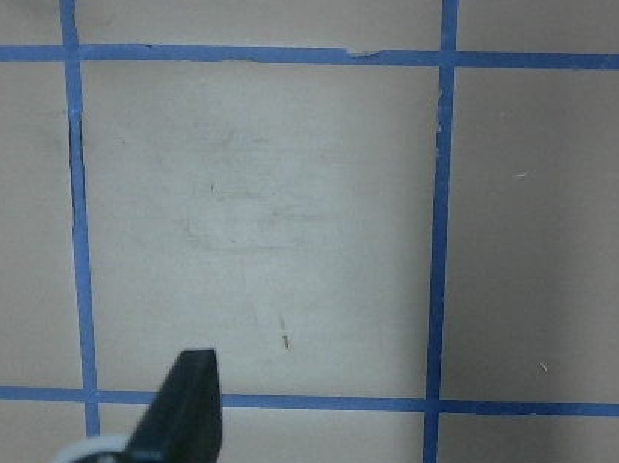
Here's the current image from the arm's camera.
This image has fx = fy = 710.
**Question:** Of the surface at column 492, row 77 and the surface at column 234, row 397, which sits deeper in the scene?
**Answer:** surface at column 234, row 397

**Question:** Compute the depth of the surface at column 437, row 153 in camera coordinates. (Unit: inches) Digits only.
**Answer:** 17.5

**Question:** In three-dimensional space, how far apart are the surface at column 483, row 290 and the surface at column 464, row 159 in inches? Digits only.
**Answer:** 3.5

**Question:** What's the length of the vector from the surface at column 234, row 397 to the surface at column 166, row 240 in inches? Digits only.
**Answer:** 4.7

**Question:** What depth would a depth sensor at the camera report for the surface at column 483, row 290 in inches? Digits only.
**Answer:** 18.3

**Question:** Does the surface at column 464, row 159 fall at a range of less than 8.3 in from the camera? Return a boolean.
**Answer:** false

